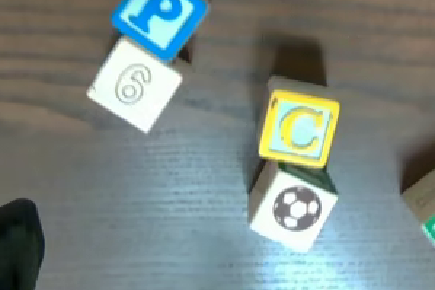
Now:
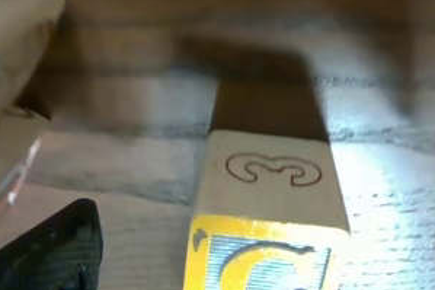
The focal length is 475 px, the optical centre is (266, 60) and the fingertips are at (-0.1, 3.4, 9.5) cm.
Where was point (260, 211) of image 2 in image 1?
[301, 93]
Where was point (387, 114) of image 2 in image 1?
[357, 75]
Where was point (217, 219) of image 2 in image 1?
[283, 92]
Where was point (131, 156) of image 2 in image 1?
[228, 91]
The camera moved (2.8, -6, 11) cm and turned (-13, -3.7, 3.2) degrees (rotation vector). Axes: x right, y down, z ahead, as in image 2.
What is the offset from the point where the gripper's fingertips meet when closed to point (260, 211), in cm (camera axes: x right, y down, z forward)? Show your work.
Same point in image 1: (301, 93)
Lens distortion: small
Corrected for the turn = (301, 93) rotated by (13, 3.7, -3.2) degrees = (331, -19)
Parallax in y = -19 − 211 = -230 px
Pixels from centre = -19 − 60 = -79 px
Depth = (focal length × move down − pixels from centre × move ahead) / parallax = (475 × (-6) − (-79) × 11) / (-230) = (-2850 − (-869)) / (-230) = -1981 / (-230) = 8.6 cm
Right of the camera = (x − centre x) × depth / focal length = (260 − 266) × 8.6 / 475 = -0.1 cm
Down from the camera = (y − centre y) × depth / focal length = (211 − 60) × 8.6 / 475 = 2.7 cm
From the fingertips = (right, down, depth) − fingertips = (-0.1, 2.7, 8.6) − (-0.1, 3.4, 9.5) = (0.0, -0.7, -0.9) cm
Between the fingers? yes
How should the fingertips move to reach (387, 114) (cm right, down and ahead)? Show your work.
Same point in image 1: (357, 75)
Lens distortion: small
Corrected for the turn = (357, 75) rotated by (13, 3.7, -3.2) degrees = (389, -41)
Parallax in y = -41 − 114 = -155 px
Pixels from centre = -41 − 60 = -101 px
Depth = (focal length × move down − pixels from centre × move ahead) / parallax = (475 × (-6) − (-101) × 11) / (-155) = (-2850 − (-1111)) / (-155) = -1739 / (-155) = 11.2 cm
Right of the camera = (x − centre x) × depth / focal length = (387 − 266) × 11.2 / 475 = 2.9 cm
Down from the camera = (y − centre y) × depth / focal length = (114 − 60) × 11.2 / 475 = 1.3 cm
From the fingertips = (right, down, depth) − fingertips = (2.9, 1.3, 11.2) − (-0.1, 3.4, 9.5) = (3.0, -2.1, 1.7) cm
Between the fingers? no
